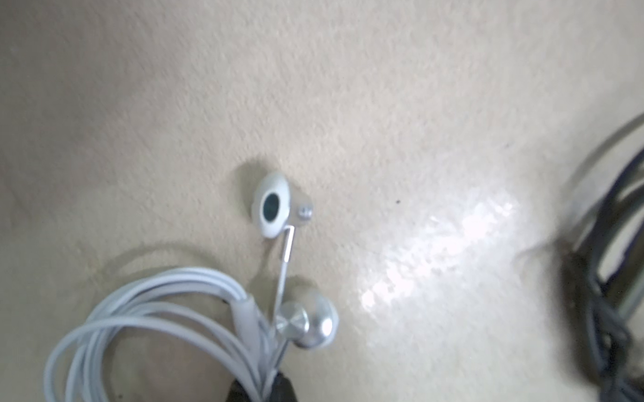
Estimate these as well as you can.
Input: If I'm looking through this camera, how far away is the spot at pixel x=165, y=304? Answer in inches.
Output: 3.0 inches.
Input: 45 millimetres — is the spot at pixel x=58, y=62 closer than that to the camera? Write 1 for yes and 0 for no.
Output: 0
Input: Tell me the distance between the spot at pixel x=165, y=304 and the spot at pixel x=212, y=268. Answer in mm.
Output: I get 16 millimetres.
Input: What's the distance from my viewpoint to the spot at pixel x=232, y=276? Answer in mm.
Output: About 80 millimetres from the camera.
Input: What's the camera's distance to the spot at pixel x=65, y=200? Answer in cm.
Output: Maybe 7.0 centimetres.
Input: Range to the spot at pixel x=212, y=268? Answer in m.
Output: Depth: 0.079 metres.
